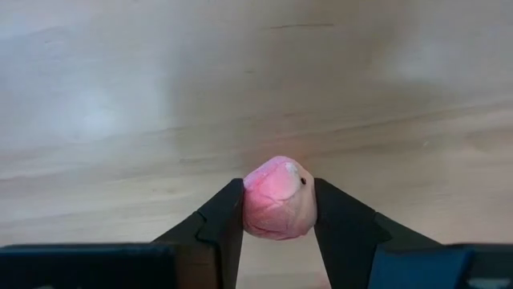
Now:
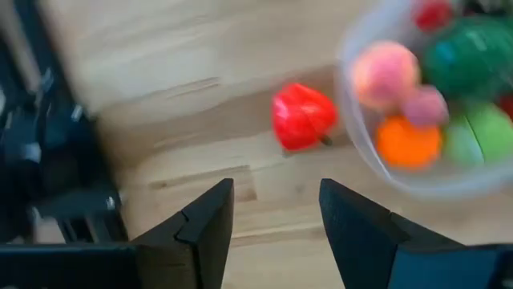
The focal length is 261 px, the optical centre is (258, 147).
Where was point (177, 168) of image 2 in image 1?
out of view
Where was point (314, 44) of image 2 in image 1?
hidden
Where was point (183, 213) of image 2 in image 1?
on the gripper
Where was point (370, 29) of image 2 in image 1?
out of view
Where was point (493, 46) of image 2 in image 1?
out of view
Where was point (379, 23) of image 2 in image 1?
out of view
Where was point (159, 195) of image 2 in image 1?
out of view
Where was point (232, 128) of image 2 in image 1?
out of view
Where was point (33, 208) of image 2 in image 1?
moved
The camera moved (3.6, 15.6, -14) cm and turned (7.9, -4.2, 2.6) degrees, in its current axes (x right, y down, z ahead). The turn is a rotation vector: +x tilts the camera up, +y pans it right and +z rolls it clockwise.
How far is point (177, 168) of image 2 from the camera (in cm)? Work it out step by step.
Match in image 1: out of view, so can't triangulate
Depth ≈ 30.2 cm
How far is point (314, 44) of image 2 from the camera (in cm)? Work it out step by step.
Match in image 1: hidden, so can't triangulate
Depth ≈ 24.8 cm
